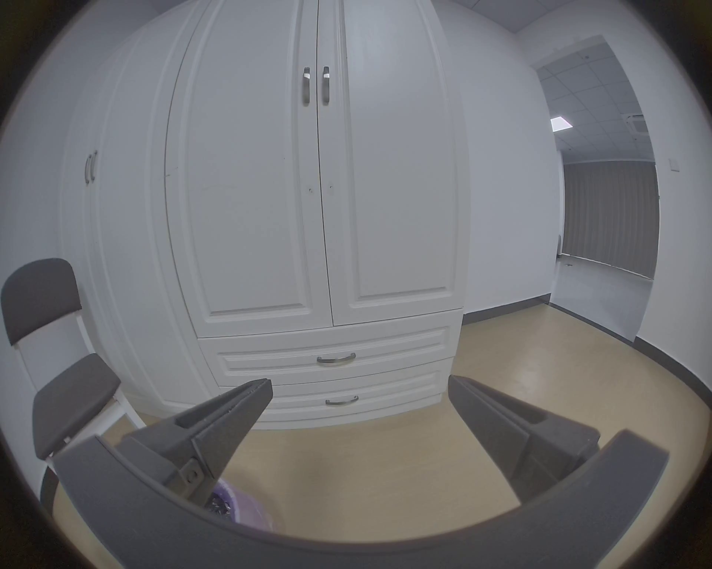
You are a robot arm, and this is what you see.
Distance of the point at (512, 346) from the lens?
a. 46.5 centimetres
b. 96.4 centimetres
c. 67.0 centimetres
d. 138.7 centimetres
b. 96.4 centimetres
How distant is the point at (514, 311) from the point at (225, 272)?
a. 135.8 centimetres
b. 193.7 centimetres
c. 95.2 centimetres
b. 193.7 centimetres
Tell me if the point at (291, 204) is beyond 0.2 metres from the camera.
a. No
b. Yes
b. Yes
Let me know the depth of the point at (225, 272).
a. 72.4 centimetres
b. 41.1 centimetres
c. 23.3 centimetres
b. 41.1 centimetres
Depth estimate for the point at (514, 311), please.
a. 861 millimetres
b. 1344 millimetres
b. 1344 millimetres
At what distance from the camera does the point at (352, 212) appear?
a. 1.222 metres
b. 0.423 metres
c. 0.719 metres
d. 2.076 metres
b. 0.423 metres
